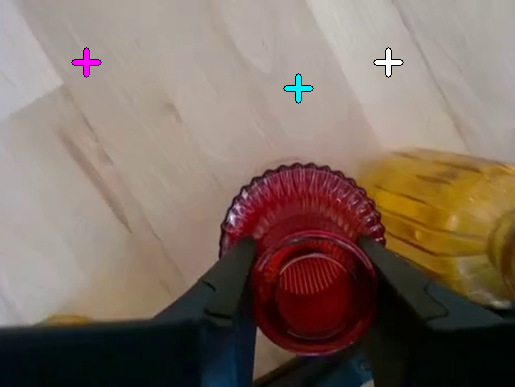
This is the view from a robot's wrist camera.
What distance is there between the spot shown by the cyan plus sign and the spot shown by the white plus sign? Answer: Approximately 54 millimetres.
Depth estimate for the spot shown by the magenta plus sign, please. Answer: It's roughly 196 millimetres from the lens.
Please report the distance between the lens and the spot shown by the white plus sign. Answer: 194 millimetres or so.
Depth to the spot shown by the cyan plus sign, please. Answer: Roughly 196 millimetres from the viewpoint.
